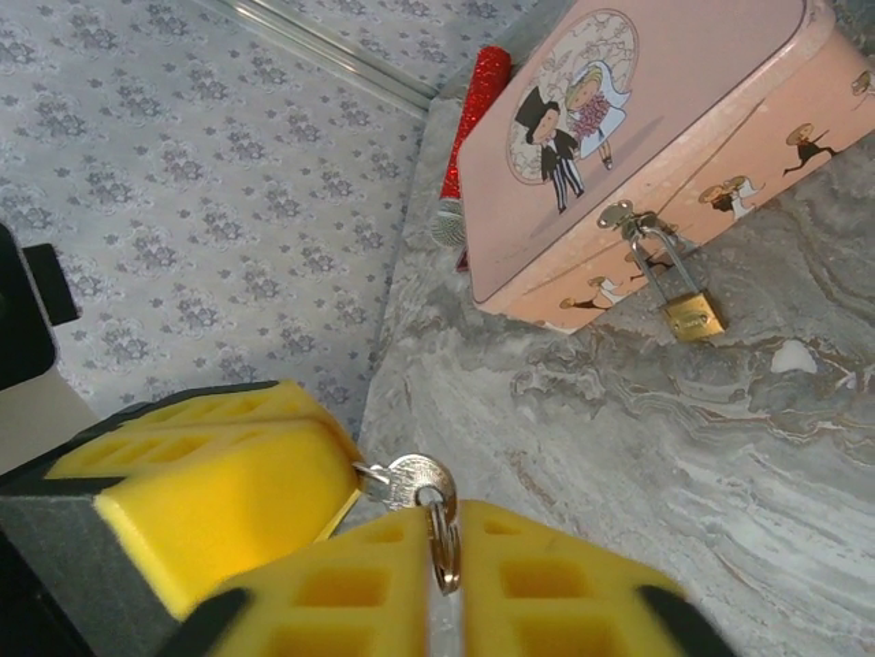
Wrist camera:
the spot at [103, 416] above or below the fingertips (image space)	Above.
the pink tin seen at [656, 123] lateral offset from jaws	Right by 11.1 cm.
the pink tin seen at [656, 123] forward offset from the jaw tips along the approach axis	22.7 cm.
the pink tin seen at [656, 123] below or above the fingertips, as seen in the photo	Above.
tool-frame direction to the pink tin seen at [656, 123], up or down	Up.
